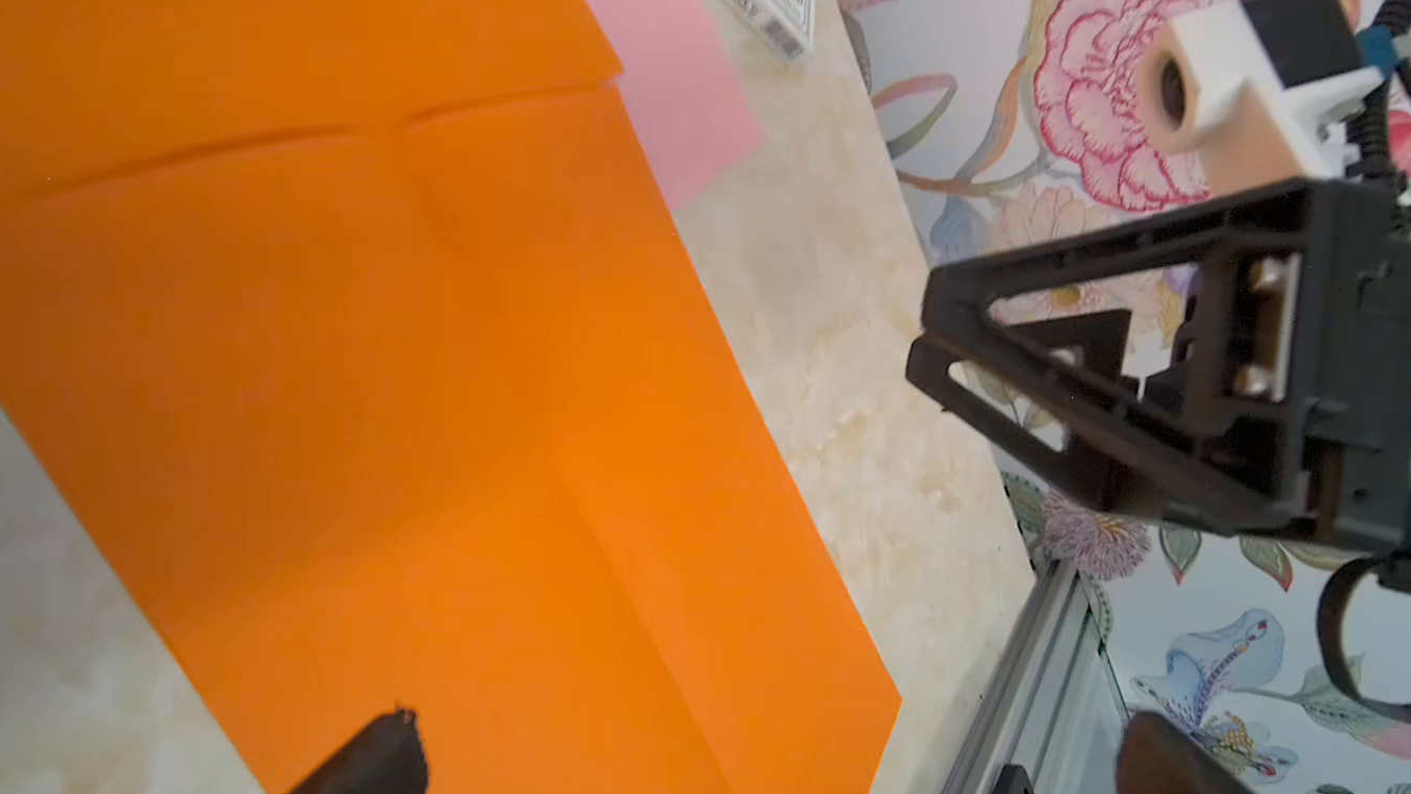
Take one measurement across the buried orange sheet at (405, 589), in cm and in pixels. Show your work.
Real span ≈ 20.5 cm
Endpoints: (198, 687), (761, 423)
Span in pixels = sqrt((761 - 198)^2 + (687 - 423)^2) = 622 px
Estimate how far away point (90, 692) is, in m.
0.14
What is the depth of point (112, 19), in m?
0.17
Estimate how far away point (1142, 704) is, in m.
0.60
